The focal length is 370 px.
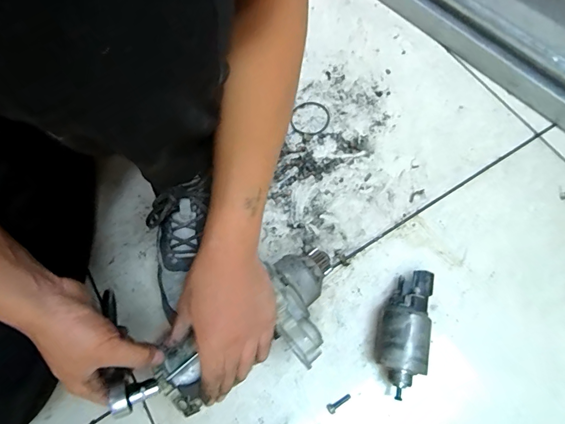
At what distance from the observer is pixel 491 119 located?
1.720 ft

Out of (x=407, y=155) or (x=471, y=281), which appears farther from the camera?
(x=407, y=155)

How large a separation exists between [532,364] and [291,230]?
0.307 m

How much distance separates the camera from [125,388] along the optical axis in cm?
33.4

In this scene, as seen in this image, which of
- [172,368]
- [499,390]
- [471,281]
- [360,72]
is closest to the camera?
[172,368]

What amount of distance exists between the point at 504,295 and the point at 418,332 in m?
0.136

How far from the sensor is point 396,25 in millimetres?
595

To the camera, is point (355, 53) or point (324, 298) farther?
point (355, 53)

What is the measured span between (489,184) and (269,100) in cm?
34.2

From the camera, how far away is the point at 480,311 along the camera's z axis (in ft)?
1.400

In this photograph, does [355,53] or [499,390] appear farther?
[355,53]

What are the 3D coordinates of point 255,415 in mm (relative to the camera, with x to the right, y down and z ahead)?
(-29, 222, 401)

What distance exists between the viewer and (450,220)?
0.470 m

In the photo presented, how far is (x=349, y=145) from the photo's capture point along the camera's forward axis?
0.519 metres

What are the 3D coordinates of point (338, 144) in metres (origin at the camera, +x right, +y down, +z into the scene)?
(0.079, -0.096, 0.522)

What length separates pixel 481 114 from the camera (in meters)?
0.529

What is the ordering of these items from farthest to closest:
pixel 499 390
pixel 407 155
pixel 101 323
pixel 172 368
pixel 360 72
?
1. pixel 360 72
2. pixel 407 155
3. pixel 499 390
4. pixel 172 368
5. pixel 101 323

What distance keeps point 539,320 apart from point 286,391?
29.9cm

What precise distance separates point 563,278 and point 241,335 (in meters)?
0.388

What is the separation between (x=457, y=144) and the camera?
513 mm

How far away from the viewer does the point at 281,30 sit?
28.7cm

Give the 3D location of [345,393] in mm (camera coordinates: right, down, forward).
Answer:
(69, 198, 402)

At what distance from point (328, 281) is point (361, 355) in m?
0.091
